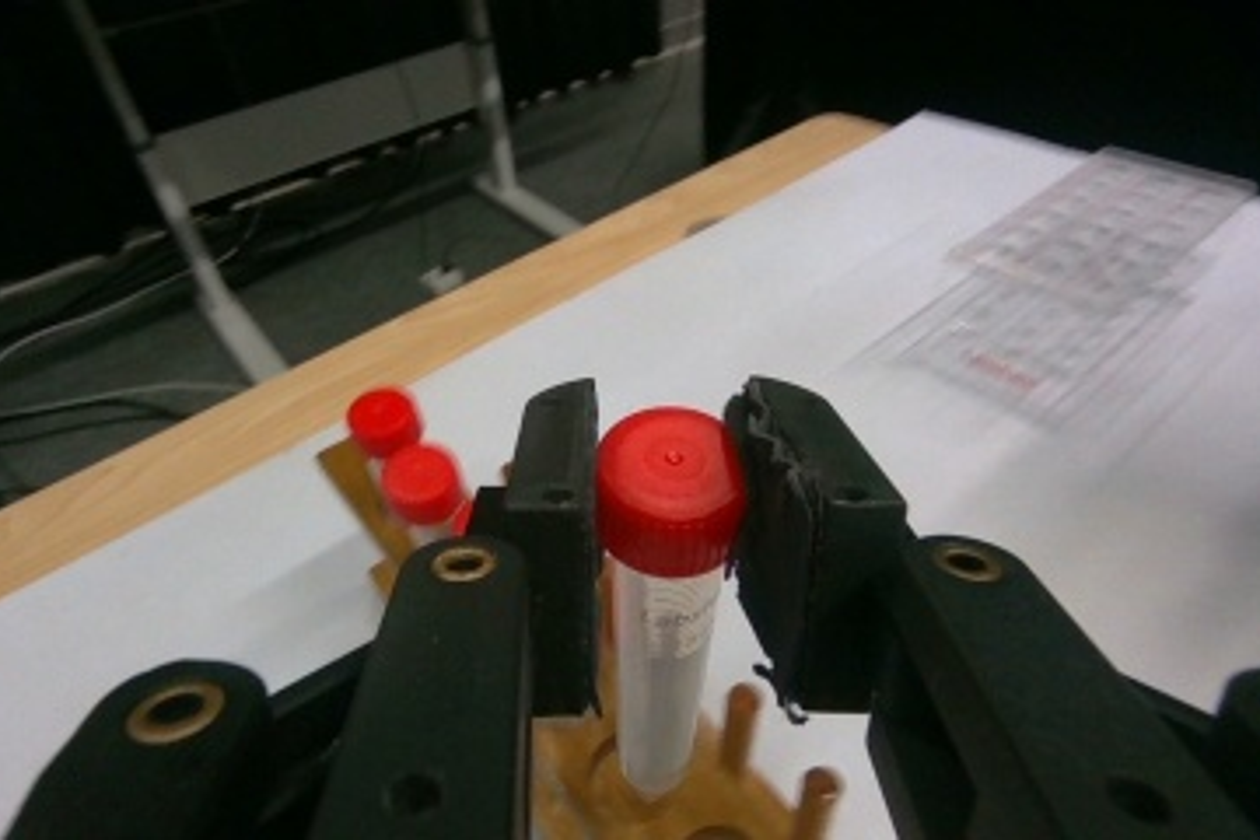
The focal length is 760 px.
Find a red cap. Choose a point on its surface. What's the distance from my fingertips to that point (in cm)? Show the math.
Where the fingertips would meet: pixel (663, 471), depth: about 11.4 cm
Red cap: pixel (673, 498), depth: about 8.9 cm
Forward = object depth - fingertip depth = 8.9 - 11.4 = -2.5 cm
Right of the fingertips: about -0.1 cm
Down from the fingertips: about 0.2 cm
Straight-line distance = sqrt(forward^2 + right^2 + down^2) = sqrt((-2.5)^2 + (-0.1)^2 + 0.2^2) = 2.5 cm
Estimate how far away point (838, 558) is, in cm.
7.3
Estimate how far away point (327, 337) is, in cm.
157.7
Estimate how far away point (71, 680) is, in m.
0.315
